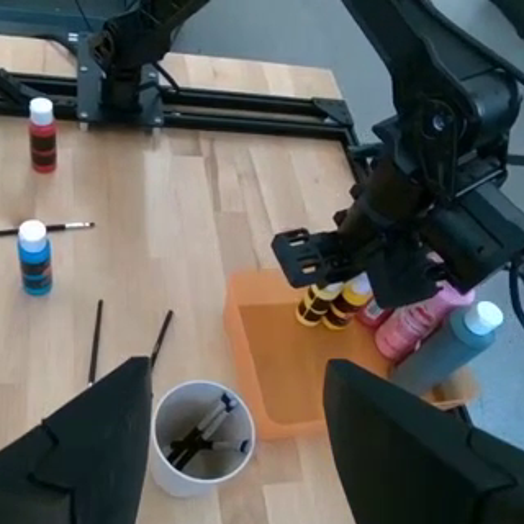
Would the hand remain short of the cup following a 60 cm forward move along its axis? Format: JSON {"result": false}
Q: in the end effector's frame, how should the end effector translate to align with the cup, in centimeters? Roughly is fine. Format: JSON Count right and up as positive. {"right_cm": -2, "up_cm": -20}
